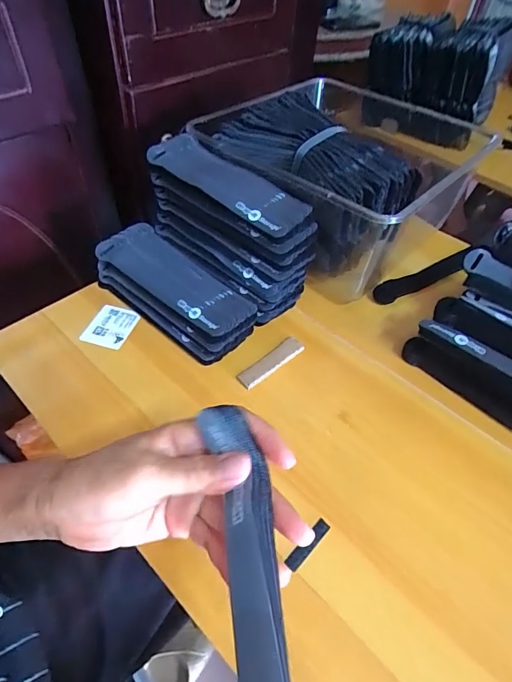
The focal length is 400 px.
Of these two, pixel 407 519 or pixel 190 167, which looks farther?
pixel 190 167

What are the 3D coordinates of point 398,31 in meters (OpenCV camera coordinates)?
(0.293, -0.634, 0.825)

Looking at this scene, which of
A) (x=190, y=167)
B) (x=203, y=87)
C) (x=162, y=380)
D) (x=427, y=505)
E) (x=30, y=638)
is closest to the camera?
(x=30, y=638)

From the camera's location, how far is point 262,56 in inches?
25.43

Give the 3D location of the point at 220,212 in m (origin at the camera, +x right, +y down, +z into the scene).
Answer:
(-0.039, -0.142, 0.445)

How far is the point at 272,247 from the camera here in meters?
0.422

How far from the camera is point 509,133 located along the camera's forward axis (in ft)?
3.085

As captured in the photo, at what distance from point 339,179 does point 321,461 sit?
30.5 cm

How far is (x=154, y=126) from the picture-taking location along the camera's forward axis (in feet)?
1.874

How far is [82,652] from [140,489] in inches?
10.09

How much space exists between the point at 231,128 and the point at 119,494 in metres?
0.445

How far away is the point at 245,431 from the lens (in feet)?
0.734

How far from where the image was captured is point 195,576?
30.7cm

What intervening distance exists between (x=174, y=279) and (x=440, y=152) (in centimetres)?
76.9

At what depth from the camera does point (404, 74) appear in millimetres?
833

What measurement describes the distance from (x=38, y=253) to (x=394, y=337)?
1.607ft

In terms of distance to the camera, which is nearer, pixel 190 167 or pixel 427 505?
pixel 427 505

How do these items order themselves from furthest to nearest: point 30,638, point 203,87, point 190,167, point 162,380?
1. point 203,87
2. point 190,167
3. point 162,380
4. point 30,638

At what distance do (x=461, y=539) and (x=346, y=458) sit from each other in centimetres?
11.4

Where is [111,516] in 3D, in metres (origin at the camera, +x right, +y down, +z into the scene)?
(-0.079, 0.096, 0.220)

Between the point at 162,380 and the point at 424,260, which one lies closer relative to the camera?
the point at 162,380

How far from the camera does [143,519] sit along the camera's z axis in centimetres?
24.1

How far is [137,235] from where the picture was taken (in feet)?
1.636
